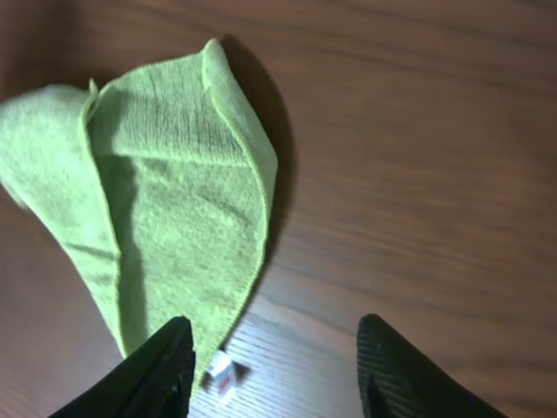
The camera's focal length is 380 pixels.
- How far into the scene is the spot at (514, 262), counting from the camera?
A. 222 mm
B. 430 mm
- A
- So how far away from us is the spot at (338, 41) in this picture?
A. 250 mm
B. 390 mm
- A
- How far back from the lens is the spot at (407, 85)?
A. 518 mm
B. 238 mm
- B
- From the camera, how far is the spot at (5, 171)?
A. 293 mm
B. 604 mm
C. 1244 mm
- A
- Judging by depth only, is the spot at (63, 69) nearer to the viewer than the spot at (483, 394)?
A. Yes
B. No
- B
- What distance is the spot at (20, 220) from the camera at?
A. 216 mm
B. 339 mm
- B
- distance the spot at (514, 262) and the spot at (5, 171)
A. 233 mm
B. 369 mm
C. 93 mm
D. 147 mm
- B
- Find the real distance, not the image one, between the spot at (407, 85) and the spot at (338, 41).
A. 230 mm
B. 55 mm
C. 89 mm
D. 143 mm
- B
